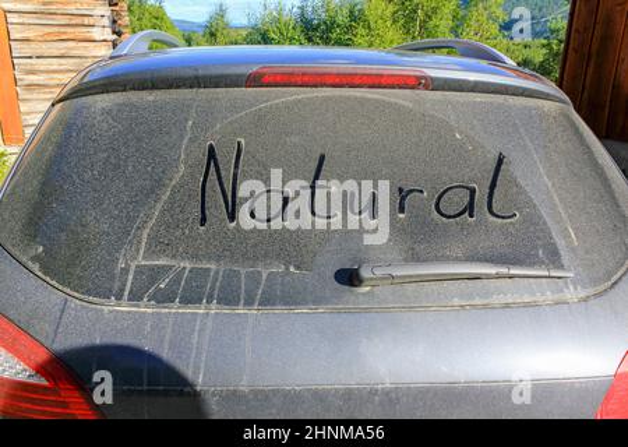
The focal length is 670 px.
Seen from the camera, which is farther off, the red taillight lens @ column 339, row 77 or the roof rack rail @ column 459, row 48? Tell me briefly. The roof rack rail is farther.
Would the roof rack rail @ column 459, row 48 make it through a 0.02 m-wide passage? no
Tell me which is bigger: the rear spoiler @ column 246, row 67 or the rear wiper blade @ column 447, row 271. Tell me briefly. Looks like the rear spoiler.
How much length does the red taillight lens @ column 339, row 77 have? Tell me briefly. About 0.40 m.
